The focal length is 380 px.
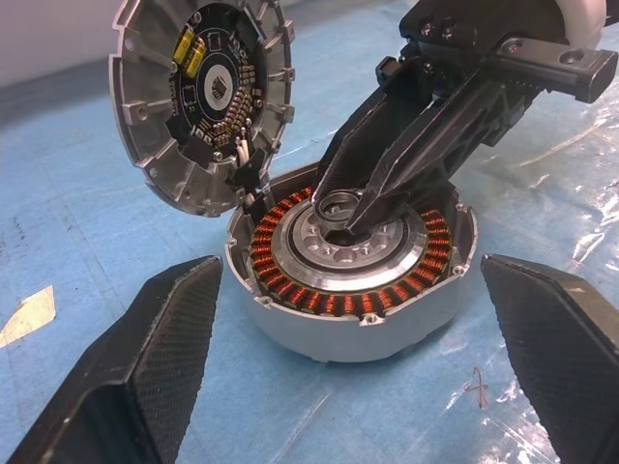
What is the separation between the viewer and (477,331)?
0.491 ft

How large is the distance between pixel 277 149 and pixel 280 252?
0.165ft

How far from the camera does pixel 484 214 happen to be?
0.203 metres

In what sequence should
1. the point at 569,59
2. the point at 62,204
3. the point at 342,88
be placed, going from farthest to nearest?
the point at 342,88 > the point at 62,204 > the point at 569,59

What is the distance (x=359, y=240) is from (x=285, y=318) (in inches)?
1.62

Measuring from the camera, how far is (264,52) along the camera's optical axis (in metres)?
0.146

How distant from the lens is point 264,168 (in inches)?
6.39

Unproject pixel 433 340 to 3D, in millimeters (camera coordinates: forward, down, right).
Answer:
(149, 42, 48)

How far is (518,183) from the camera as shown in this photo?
0.721 feet

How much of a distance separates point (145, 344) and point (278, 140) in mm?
121

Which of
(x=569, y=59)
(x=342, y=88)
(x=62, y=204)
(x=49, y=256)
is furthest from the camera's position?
(x=342, y=88)

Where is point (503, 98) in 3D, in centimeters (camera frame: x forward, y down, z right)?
(13.2, -4.8, 6.7)

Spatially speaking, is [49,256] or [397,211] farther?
[49,256]

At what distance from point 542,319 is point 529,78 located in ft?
0.275

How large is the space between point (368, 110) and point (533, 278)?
0.102 meters

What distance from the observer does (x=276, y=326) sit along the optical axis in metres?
0.130

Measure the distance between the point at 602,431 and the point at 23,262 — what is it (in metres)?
0.259

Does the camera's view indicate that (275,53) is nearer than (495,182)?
Yes

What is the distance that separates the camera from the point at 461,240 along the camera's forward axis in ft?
0.476

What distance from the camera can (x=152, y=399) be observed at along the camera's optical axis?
0.064m

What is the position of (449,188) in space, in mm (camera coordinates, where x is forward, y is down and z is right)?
(150, -18, 54)

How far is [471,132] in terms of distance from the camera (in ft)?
0.426

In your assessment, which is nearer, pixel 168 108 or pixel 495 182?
pixel 168 108
